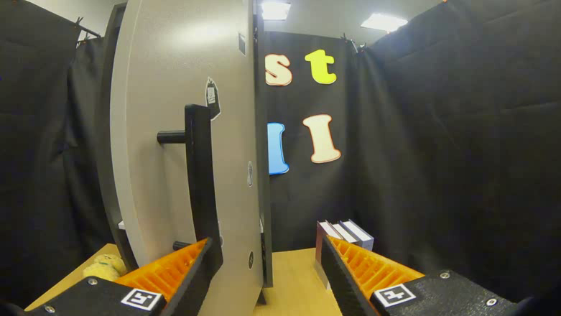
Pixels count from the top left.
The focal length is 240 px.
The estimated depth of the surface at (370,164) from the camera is 117.2 centimeters.
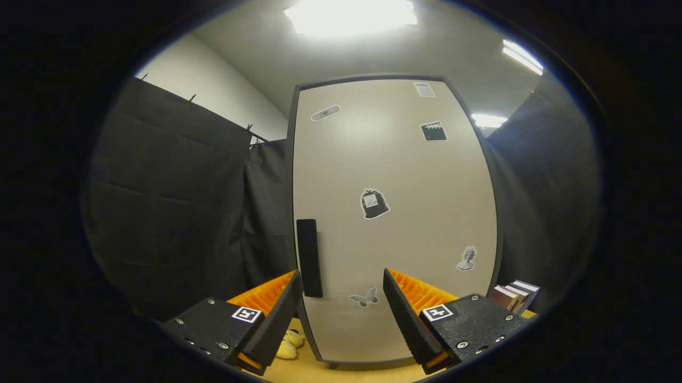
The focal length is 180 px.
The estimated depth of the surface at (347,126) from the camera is 29.9 centimeters.
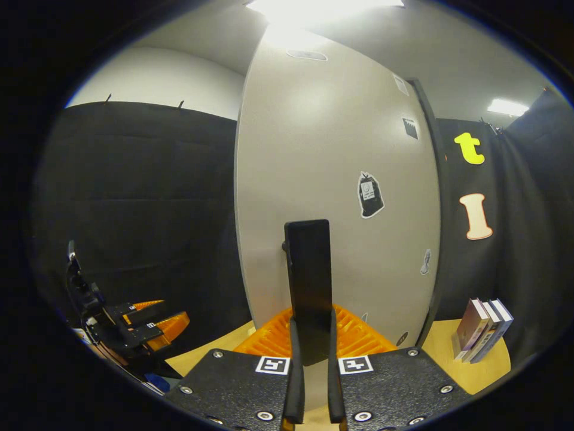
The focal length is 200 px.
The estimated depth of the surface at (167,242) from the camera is 64.6 centimeters.
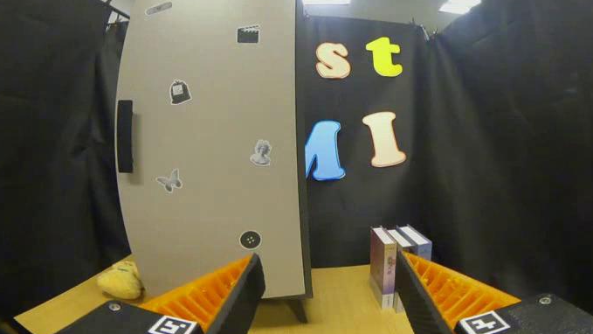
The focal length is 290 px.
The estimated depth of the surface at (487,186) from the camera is 90.6 centimeters.
